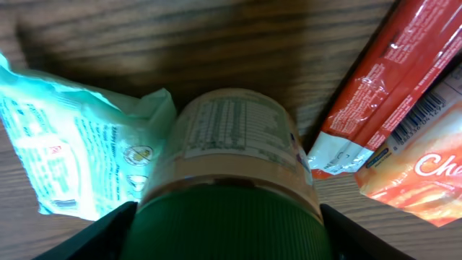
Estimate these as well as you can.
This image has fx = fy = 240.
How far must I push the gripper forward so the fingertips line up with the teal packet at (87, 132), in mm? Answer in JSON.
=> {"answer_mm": 21}
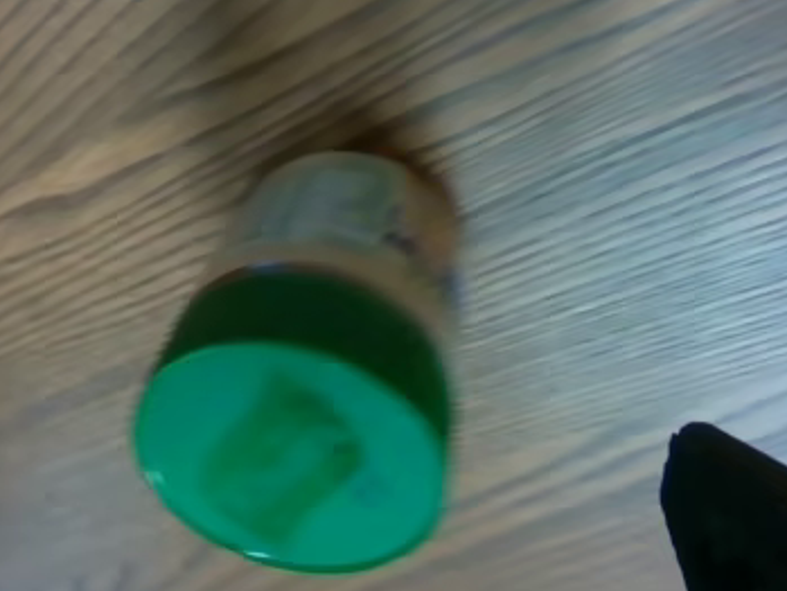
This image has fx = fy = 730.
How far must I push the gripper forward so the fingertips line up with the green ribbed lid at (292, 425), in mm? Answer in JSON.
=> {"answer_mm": 39}
